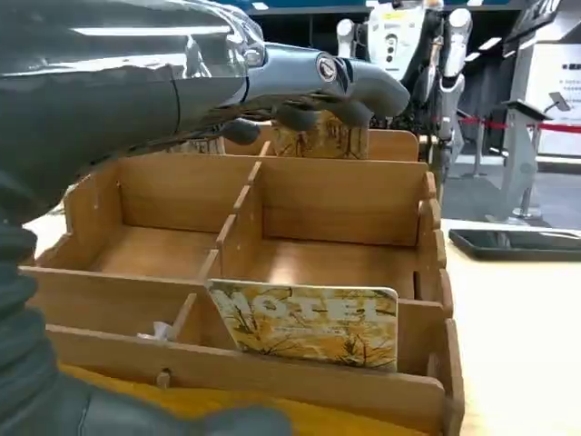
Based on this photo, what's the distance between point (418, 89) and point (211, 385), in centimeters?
189.5 cm
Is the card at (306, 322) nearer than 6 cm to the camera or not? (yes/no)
no
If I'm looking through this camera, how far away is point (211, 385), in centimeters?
12.5 cm
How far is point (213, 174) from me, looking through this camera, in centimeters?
22.2 cm
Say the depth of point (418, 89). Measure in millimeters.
1791 mm
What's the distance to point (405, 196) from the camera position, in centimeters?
20.5 cm
